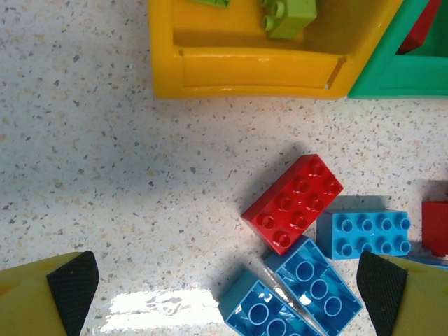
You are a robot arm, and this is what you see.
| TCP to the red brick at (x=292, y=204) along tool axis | 7.5 centimetres |
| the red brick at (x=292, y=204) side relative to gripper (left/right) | right |
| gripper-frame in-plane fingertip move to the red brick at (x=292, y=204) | right 4.0 centimetres, down 2.5 centimetres |
